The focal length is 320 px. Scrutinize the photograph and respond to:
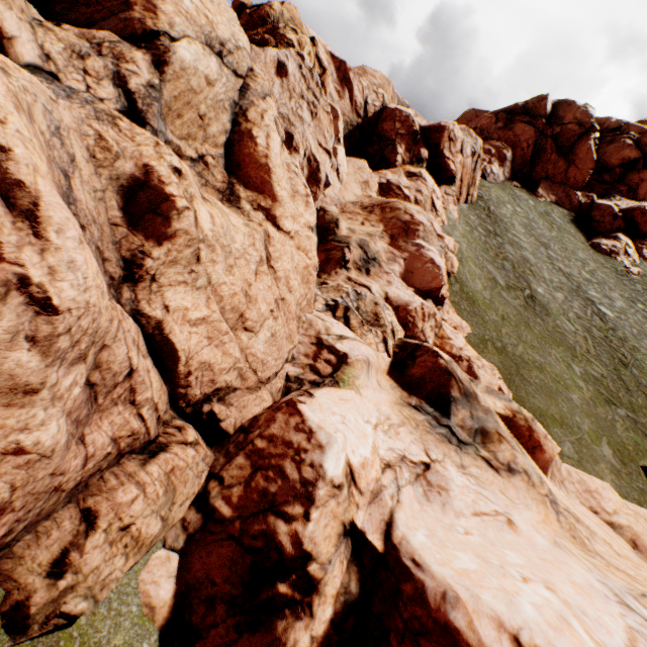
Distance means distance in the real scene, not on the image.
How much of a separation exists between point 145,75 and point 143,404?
226 inches

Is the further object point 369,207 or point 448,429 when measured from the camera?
point 369,207

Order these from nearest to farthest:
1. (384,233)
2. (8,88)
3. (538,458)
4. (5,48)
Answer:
(8,88), (5,48), (538,458), (384,233)

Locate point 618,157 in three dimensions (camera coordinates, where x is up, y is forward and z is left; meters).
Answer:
(23.76, 46.22, -42.10)

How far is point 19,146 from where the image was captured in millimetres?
3334

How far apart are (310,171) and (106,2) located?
820 centimetres

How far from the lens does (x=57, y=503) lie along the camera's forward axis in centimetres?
436

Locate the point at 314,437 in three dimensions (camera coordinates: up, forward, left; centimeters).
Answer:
(-221, 629, 17)

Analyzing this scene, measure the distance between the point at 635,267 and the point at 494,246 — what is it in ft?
72.5

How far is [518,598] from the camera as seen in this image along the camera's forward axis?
4.40m

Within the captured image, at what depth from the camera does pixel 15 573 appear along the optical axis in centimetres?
398

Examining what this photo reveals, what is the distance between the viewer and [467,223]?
90.5 feet

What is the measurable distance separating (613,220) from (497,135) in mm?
17521

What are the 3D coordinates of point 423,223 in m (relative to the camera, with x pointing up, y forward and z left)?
(5.11, 16.61, -5.11)

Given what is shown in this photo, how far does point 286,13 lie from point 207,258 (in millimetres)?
19456

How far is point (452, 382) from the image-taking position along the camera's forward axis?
35.3ft

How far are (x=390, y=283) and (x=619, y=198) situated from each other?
47.4 metres

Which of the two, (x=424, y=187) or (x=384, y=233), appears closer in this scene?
(x=384, y=233)

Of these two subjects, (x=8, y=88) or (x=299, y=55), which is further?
(x=299, y=55)

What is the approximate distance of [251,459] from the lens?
244 inches

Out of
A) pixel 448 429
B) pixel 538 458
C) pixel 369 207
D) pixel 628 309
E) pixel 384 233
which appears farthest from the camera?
pixel 628 309

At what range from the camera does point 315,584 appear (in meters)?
5.01

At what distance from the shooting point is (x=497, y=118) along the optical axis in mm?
43438
